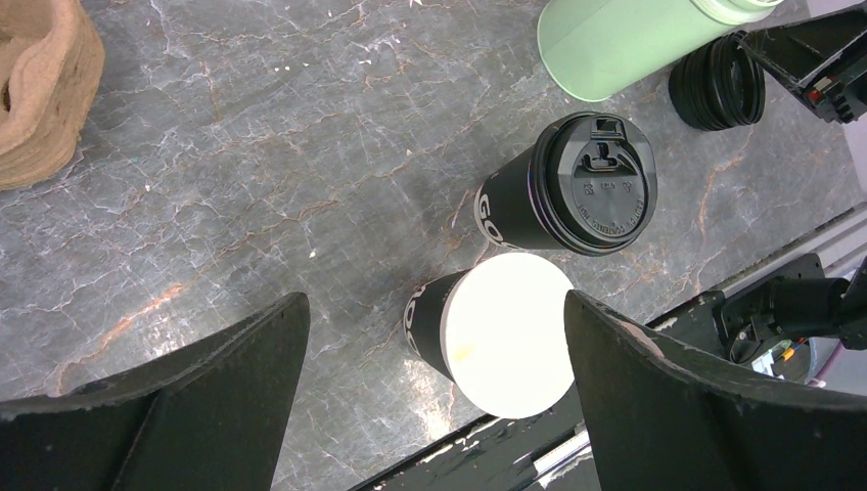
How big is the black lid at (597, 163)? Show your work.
Physical size ≈ 8.2 cm
Endpoints: (586, 116), (619, 249)
Size in the image = √((619 - 586)² + (249 - 116)²) = 137 px
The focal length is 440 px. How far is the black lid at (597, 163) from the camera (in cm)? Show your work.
Distance = focal length × physical size / size in the image = 440 × 8.2 / 137 = 26.3 cm
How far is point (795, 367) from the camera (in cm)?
51.1
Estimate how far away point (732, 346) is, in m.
0.46
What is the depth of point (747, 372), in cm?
8.1
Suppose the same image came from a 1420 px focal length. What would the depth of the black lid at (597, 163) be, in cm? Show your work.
Distance = focal length × physical size / size in the image = 1420 × 8.2 / 137 = 85.0 cm
